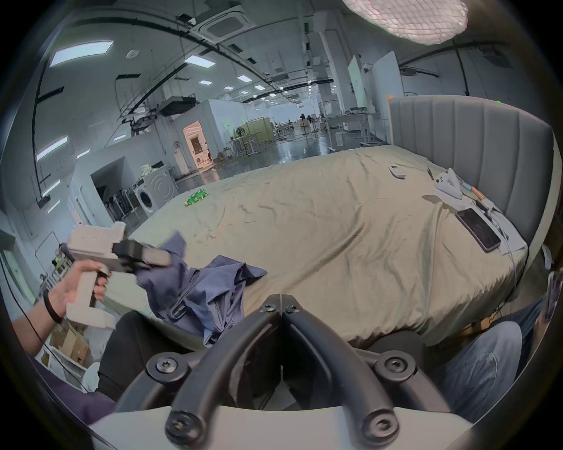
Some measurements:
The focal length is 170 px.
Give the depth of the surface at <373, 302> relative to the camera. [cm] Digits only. 22.9
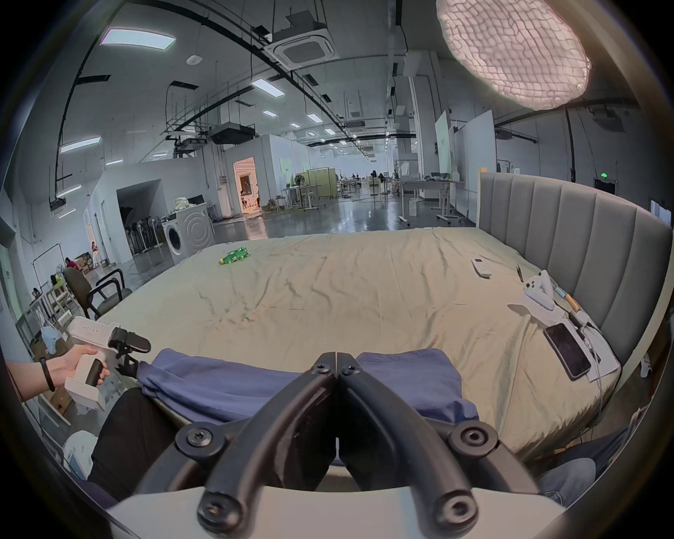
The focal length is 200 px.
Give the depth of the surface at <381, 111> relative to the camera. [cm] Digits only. 571.7
